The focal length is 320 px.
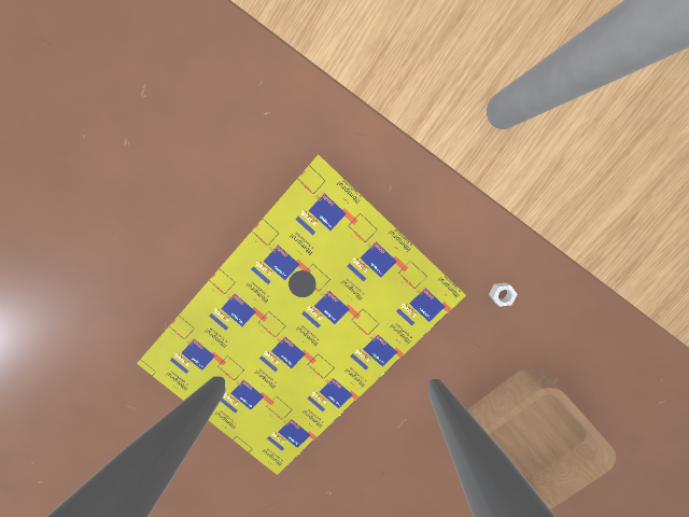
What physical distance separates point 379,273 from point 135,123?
0.216 metres

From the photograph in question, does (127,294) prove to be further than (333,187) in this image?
Yes

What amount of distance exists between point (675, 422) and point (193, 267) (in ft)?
1.402

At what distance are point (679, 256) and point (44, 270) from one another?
1.275m

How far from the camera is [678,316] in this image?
0.877m

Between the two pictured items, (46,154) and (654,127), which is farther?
(654,127)

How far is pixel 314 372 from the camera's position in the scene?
0.260 m

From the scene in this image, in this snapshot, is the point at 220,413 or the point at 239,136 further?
the point at 220,413

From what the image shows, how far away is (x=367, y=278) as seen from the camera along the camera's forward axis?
0.244m

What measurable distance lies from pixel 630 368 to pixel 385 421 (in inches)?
8.19

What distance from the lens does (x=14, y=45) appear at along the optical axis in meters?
0.234

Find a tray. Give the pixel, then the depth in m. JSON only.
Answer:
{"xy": [544, 435], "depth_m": 0.277}

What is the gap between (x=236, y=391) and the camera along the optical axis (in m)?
0.265

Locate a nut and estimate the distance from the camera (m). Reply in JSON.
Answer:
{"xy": [507, 298], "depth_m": 0.253}

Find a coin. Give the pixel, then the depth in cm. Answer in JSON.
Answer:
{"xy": [301, 283], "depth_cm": 24.4}

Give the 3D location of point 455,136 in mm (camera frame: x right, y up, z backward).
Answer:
(281, 308, -808)

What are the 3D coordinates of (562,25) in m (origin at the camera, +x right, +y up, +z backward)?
(0.514, 0.549, -0.756)

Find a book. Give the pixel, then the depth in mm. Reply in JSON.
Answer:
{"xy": [312, 336], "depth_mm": 254}

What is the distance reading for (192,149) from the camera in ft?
0.799

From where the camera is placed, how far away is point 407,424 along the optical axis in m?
0.282

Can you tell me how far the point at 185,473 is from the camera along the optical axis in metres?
0.297
